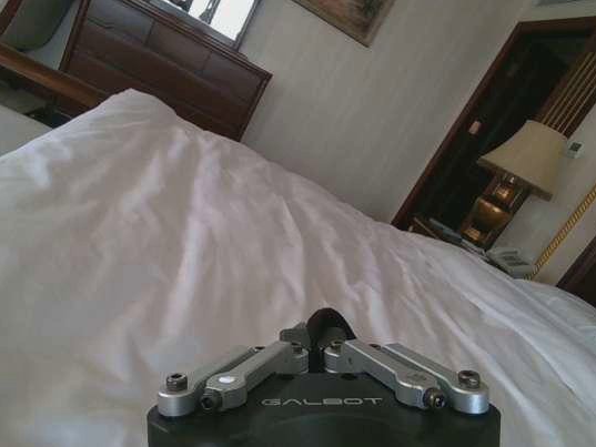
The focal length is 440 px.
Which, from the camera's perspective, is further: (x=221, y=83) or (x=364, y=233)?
(x=221, y=83)

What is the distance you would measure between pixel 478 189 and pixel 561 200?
3.593ft

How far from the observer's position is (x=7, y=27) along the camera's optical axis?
2.166m

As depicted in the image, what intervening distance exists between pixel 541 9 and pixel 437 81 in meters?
0.815

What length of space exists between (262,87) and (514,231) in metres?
1.745

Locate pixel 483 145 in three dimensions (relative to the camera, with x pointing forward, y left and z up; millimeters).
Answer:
(3495, -1458, 611)

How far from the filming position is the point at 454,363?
2.238ft

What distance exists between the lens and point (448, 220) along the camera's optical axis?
3604 mm

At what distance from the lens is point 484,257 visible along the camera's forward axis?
2.171m

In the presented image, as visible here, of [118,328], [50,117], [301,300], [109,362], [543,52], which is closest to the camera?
[109,362]

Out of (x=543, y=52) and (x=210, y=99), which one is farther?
(x=543, y=52)

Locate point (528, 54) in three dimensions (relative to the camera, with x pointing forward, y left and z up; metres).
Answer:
(3.293, -1.704, 1.245)

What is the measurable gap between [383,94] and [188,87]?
151.9 cm

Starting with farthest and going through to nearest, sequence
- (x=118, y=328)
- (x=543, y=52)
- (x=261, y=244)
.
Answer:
(x=543, y=52) > (x=261, y=244) > (x=118, y=328)

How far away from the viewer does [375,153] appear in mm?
3561

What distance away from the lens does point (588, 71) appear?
8.323ft

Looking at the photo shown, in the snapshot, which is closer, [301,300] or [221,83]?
[301,300]

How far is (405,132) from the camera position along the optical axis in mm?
3543

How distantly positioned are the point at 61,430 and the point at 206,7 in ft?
10.260

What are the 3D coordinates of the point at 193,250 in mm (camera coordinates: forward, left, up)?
(573, 138, -35)

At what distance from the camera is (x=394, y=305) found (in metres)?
0.786

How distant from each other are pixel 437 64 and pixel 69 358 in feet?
11.705

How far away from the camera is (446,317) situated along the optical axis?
0.924 meters
